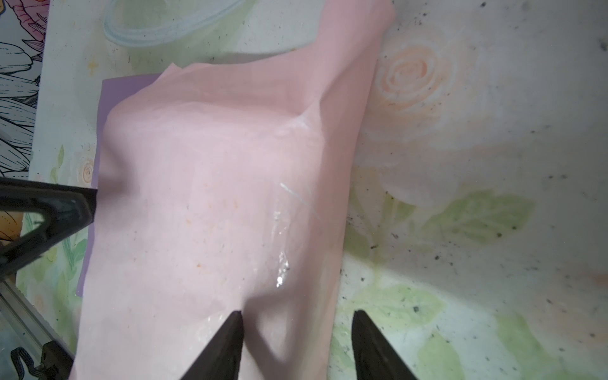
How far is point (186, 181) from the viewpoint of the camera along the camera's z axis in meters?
0.105

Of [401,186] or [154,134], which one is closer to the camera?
[154,134]

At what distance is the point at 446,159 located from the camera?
0.424 feet

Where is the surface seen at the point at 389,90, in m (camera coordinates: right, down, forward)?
(0.061, -0.069, 0.142)

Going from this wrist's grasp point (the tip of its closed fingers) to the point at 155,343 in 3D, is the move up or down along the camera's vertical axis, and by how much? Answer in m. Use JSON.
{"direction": "down", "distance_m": 0.022}

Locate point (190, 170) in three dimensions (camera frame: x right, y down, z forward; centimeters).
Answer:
(-5.3, -1.4, 10.4)

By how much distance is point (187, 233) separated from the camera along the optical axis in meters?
0.107

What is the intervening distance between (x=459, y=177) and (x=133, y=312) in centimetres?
20.4

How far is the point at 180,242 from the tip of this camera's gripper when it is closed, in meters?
0.068

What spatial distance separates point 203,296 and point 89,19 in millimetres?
401

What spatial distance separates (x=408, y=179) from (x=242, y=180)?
105mm

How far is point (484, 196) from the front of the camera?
0.123 m

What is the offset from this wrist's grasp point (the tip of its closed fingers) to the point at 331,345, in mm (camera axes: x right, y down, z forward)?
(25, 47, 60)

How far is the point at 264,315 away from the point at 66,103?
426mm

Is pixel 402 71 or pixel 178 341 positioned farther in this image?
pixel 402 71

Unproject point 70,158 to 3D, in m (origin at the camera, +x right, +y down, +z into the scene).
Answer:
(-0.327, -0.059, 0.304)

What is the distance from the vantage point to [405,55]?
13.8cm

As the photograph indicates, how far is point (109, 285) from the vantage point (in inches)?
5.01

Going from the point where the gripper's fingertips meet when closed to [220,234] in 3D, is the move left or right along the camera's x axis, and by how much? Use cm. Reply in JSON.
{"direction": "left", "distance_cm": 3.6}

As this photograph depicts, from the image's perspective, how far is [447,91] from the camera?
0.129 m

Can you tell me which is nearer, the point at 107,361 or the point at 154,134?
the point at 154,134

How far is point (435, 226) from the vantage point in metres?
0.131

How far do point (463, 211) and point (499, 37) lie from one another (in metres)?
0.094

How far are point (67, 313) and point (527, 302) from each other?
1.674 feet

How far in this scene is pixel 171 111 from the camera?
108mm
